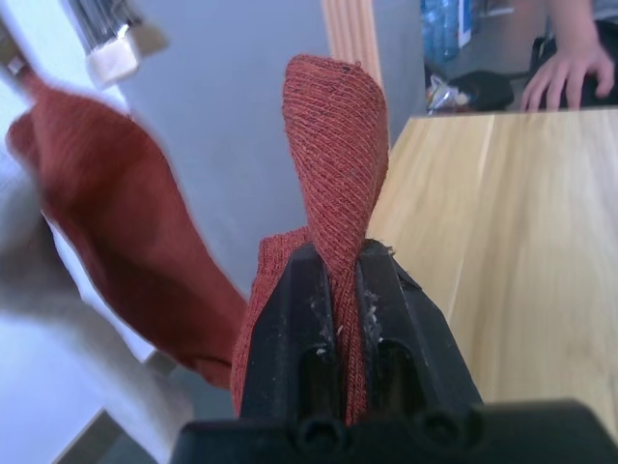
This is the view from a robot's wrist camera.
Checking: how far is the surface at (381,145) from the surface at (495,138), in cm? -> Approximately 36.7 centimeters.
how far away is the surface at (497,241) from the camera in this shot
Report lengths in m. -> Approximately 0.289 meters.
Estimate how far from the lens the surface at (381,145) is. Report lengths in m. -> Approximately 0.088 meters.
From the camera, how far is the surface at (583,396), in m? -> Approximately 0.200 meters.
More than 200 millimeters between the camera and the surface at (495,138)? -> Yes.
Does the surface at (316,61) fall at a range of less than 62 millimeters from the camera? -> No.
